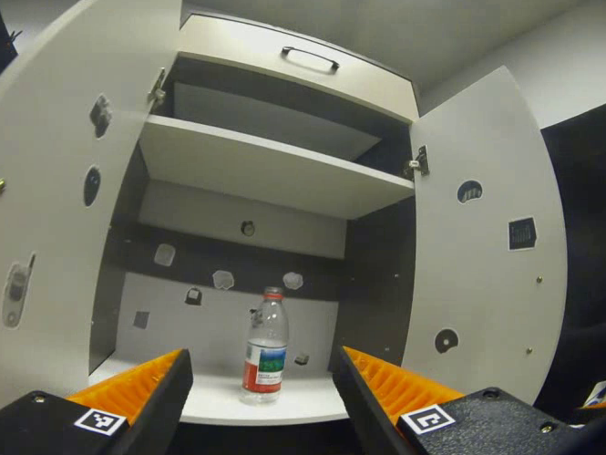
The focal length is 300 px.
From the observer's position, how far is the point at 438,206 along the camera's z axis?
423 mm

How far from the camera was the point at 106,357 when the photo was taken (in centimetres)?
45.8

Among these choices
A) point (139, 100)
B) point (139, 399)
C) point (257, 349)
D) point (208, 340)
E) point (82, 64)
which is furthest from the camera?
point (208, 340)

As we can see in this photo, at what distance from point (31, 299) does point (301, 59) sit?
53.0 cm

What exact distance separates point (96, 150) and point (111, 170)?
0.07m

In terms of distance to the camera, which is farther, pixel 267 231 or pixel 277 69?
pixel 267 231

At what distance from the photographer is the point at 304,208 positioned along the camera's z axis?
709mm

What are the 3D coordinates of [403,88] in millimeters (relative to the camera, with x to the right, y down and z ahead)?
(207, -301, 490)

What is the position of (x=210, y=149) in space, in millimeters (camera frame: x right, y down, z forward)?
(-147, -144, 438)

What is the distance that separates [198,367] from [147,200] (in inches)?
19.18

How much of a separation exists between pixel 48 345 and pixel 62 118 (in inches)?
9.08

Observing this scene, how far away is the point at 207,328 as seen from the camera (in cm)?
64.6

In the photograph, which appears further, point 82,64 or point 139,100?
point 139,100

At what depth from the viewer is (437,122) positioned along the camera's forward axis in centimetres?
43.0

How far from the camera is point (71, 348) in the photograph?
0.747ft

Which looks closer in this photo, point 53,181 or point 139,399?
point 139,399

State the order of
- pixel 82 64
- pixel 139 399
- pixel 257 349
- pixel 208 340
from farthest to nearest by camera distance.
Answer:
pixel 208 340, pixel 257 349, pixel 82 64, pixel 139 399

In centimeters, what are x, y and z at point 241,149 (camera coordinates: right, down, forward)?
(-9.3, -13.7, 43.1)

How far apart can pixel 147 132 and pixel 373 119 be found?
401 mm

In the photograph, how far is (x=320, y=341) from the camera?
29.18 inches

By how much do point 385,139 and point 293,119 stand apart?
20.0 cm

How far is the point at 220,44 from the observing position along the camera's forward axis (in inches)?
15.05

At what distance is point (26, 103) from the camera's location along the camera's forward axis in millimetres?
97
